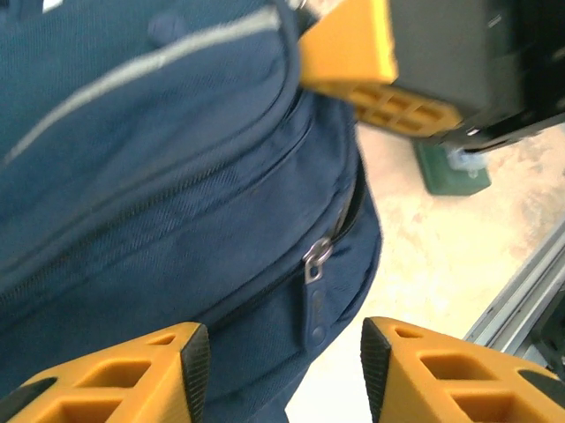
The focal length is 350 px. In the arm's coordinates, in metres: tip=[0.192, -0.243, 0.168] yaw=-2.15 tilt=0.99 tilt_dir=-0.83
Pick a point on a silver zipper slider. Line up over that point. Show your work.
Silver zipper slider: pixel (320, 251)
Going straight down, the gripper lands at: (242, 349)
Gap right in the picture ~ 0.023 m
Gap up in the picture ~ 0.034 m
Picture right, in the arm's axes = (cos(yaw), sin(yaw)) = (cos(-2.15), sin(-2.15)) = (-0.547, -0.837)
Picture up, in the arm's axes = (-sin(yaw), cos(yaw)) = (0.837, -0.547)
Move = gap right * picture right + gap up * picture up = 0.023 * (-0.547, -0.837) + 0.034 * (0.837, -0.547) = (0.016, -0.038) m
Target = tip + move = (0.192, -0.243) + (0.016, -0.038) = (0.208, -0.281) m
Distance to move = sqrt(0.016**2 + (-0.038)**2) = 0.041 m
Lined up to begin with (within 0.02 m)? 0.041 >= 0.02, so no
